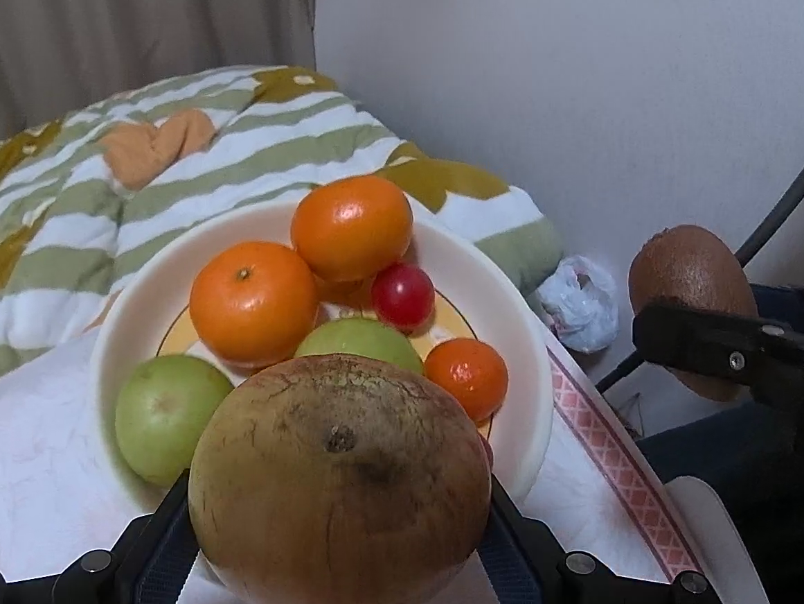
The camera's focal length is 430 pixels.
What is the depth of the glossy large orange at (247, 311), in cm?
18.5
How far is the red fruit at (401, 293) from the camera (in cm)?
20.6
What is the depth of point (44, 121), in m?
0.87
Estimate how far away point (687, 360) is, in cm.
9.3
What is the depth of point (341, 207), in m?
0.18
